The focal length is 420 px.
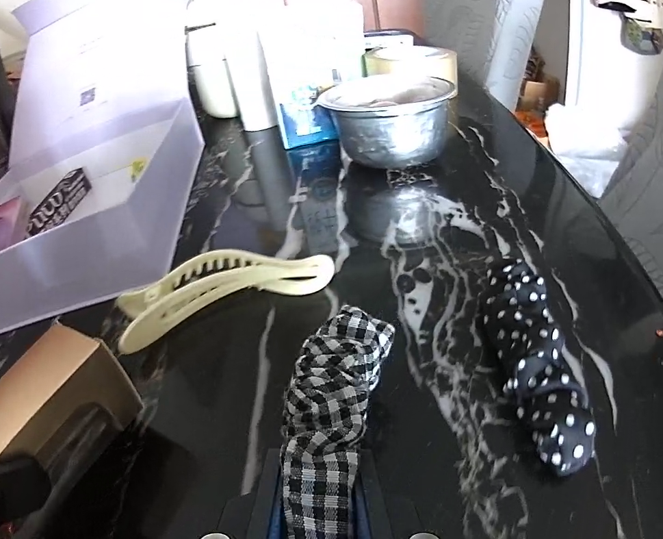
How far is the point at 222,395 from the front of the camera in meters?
0.17

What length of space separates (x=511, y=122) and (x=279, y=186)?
0.24 metres

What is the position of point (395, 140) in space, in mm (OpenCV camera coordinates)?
(42, -88, 273)

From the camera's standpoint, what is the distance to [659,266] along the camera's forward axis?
31.9cm

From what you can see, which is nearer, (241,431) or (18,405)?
(18,405)

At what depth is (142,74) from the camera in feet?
1.23

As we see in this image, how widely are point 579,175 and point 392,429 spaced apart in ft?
5.77

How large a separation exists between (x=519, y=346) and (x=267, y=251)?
0.15 m

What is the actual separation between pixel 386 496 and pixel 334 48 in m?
0.45

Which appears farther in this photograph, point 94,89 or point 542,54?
point 542,54

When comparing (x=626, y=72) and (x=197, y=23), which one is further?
(x=626, y=72)

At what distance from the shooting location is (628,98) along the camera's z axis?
1.56 meters

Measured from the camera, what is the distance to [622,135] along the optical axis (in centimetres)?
160.4

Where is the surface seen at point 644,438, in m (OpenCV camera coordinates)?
(0.127, 0.060, 0.125)

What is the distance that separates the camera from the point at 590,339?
6.55 inches

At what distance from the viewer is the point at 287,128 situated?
347 millimetres

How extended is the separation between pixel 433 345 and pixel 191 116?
1.045 ft

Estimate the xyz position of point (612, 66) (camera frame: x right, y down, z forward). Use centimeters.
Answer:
(127.4, -101.1, 147.1)

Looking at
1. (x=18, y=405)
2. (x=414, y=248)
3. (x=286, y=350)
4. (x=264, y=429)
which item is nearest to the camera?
(x=18, y=405)

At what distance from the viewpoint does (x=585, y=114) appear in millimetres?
1578

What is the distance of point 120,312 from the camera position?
0.22 m

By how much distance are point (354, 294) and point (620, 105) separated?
214.0cm

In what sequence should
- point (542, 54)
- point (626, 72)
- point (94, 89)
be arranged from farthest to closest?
point (542, 54) → point (626, 72) → point (94, 89)
